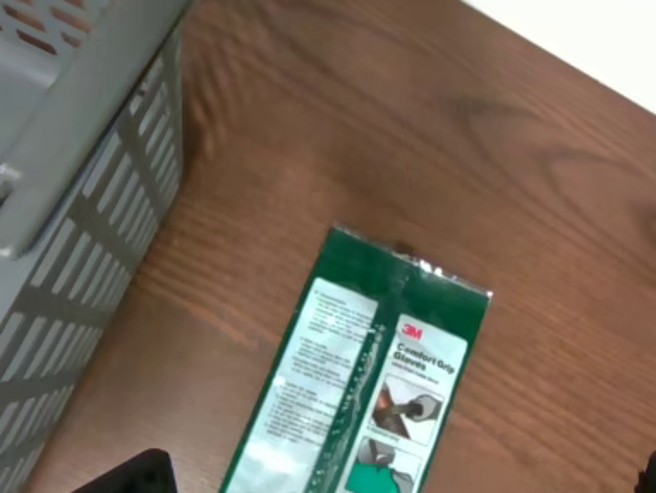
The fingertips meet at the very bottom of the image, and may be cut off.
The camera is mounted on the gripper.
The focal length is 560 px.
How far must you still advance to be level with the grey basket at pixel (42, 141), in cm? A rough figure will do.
7
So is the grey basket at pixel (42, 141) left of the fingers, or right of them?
left
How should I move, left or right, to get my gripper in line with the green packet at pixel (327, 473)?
left
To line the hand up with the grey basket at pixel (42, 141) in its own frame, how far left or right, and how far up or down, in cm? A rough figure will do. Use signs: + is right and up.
-9, 4
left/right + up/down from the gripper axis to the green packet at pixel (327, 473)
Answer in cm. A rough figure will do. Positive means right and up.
-6, -22
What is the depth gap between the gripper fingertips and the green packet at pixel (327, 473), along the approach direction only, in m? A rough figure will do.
0.22
